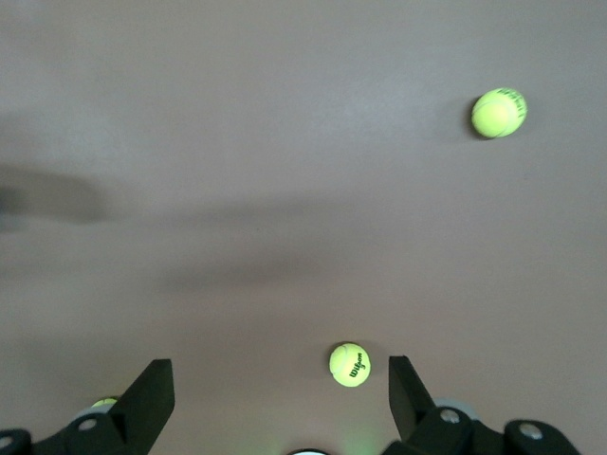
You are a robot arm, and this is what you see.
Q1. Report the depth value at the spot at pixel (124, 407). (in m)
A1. The depth is 0.115 meters.

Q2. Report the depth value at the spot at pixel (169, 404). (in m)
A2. The depth is 0.146 meters.

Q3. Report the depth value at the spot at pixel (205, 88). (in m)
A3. The depth is 0.568 meters.

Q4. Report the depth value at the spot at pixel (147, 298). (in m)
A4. The depth is 0.652 meters.

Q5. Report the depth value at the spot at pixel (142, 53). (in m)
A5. The depth is 0.563 meters.

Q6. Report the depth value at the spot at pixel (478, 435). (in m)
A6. The depth is 0.100 meters.

